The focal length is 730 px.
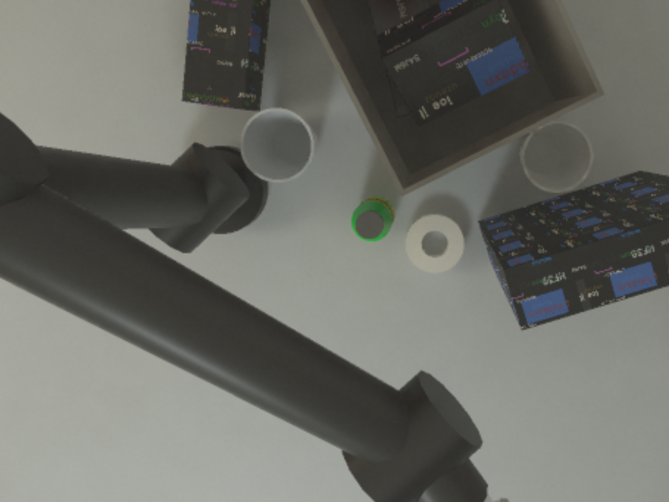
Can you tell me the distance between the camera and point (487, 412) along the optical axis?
89.6 cm

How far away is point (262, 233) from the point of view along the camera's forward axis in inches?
35.24

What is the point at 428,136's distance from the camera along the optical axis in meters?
0.85

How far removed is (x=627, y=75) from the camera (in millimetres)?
808

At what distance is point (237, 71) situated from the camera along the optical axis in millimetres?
790

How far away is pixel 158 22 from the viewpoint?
87.0 cm

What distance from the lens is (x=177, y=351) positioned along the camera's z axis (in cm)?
48.4

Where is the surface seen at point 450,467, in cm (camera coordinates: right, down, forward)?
(9.0, 16.7, 55.9)

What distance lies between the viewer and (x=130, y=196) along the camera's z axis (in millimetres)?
590

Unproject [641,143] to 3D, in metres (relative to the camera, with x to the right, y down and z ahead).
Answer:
(0.362, -0.127, 0.818)

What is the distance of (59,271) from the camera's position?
0.45m

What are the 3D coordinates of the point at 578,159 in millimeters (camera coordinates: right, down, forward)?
(266, -100, 765)
